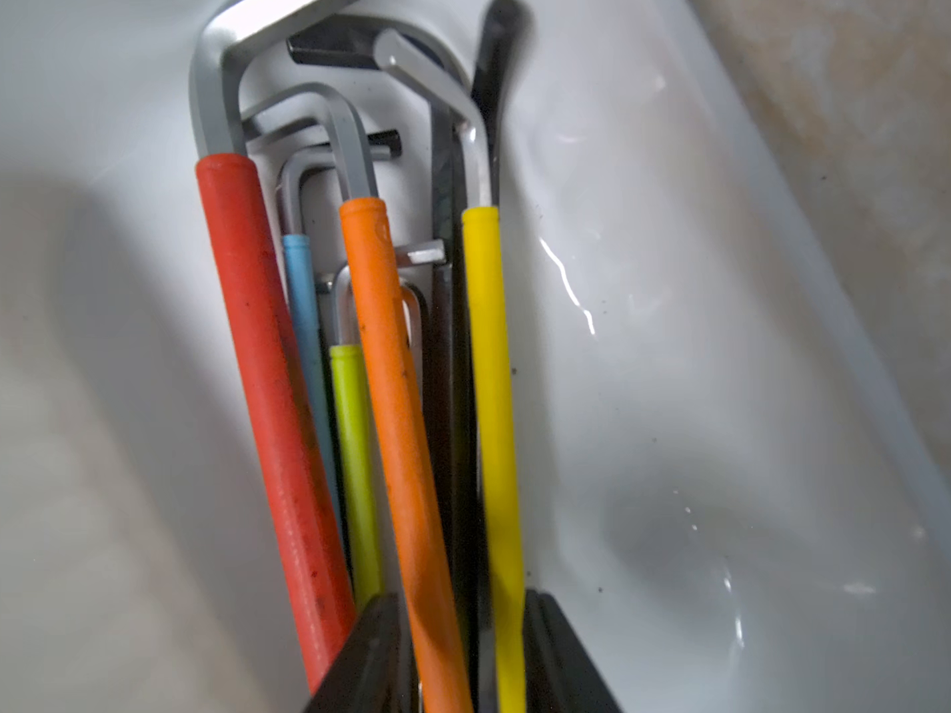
depth to the orange hex key near <390, 388>: 0.100 meters
the orange hex key near <390, 388> in-plane end effector correction: left: 0.011 meters and up: 0.039 meters
